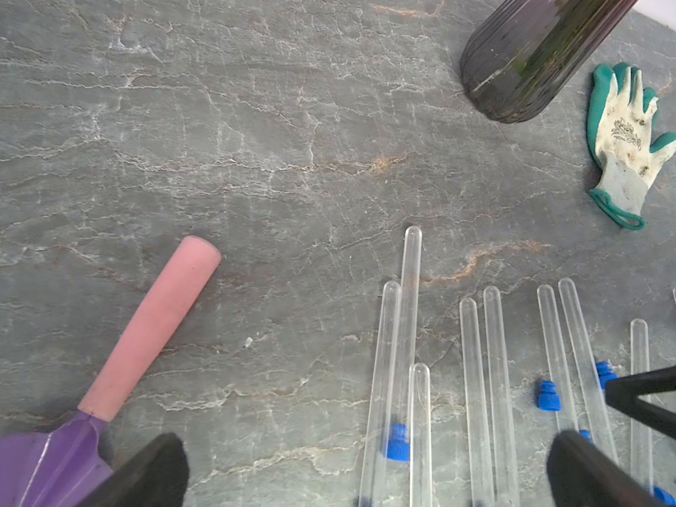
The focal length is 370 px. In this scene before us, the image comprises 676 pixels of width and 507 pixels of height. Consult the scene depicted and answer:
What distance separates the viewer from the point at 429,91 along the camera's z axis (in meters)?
0.356

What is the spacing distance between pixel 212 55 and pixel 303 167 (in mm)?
110

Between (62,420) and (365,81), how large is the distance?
315 mm

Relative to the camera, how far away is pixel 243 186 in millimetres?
273

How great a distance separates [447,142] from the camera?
0.344 m

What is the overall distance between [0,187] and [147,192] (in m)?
0.076

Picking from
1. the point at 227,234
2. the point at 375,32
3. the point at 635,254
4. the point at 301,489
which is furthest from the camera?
the point at 635,254

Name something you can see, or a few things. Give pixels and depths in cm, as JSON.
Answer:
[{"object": "pink handle", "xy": [145, 343], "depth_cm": 21.1}]

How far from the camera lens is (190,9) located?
30.1 centimetres

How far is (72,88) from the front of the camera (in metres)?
0.257

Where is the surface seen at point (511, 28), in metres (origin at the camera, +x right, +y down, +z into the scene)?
(0.155, -0.187, 0.318)

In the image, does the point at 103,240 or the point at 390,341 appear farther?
the point at 390,341

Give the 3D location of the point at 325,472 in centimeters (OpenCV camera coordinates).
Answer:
(-0.7, 12.9, 23.8)

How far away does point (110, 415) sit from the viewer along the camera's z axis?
196mm

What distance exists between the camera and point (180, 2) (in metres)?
0.301

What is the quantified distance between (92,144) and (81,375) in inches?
5.36

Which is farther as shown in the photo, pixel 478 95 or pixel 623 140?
pixel 623 140

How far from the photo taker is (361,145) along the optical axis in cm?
31.4
